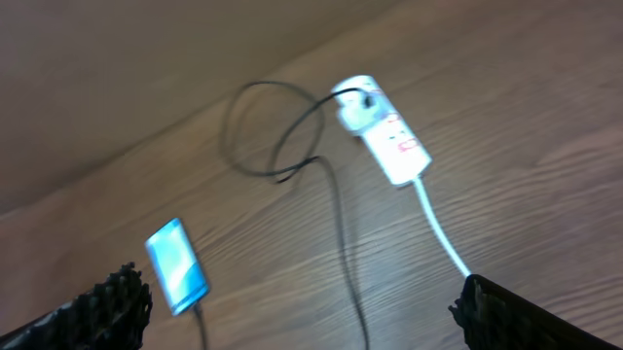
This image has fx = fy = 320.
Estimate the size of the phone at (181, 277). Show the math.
Real span ≈ 15.7 cm
Edge pixels: (161, 228), (192, 305)
Apparent span = √((192 - 161)² + (305 - 228)²) = 83 px
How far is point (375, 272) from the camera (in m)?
0.47
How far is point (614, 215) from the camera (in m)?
0.40
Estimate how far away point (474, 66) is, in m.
0.51
